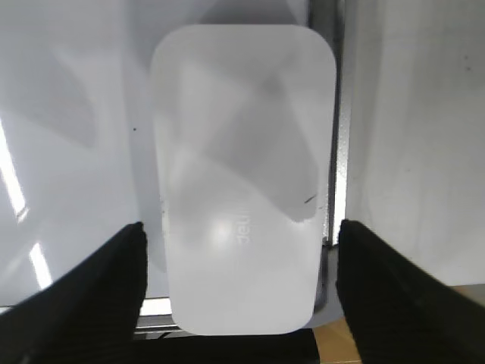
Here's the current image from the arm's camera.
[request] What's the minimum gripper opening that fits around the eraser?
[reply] A gripper closing on the eraser needs an opening of about 6.6 centimetres.
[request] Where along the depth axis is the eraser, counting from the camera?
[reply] Judging by eye, the eraser is 14.5 centimetres from the camera.
